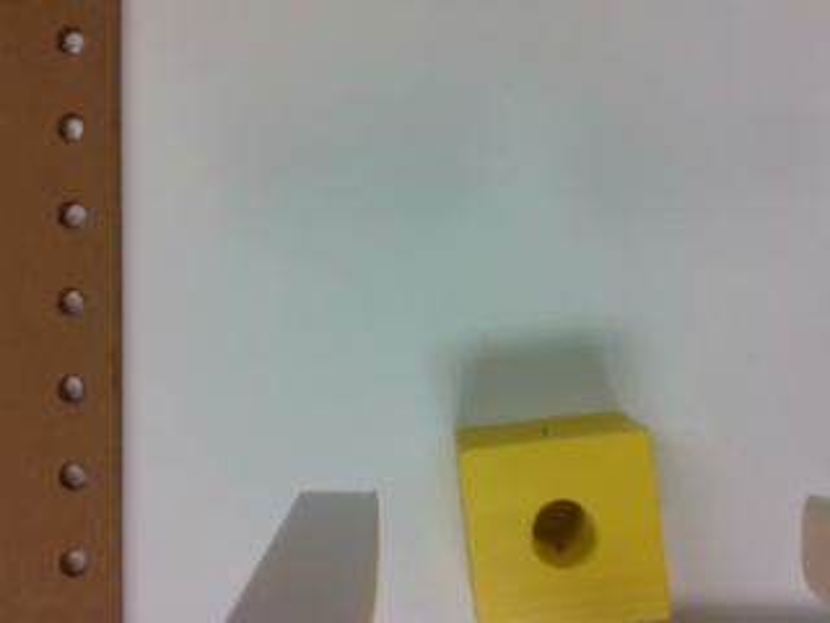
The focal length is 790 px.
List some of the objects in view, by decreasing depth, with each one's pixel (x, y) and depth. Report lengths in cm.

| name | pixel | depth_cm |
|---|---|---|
| brown perforated strip | [60, 403] | 23.5 |
| yellow block | [561, 515] | 22.7 |

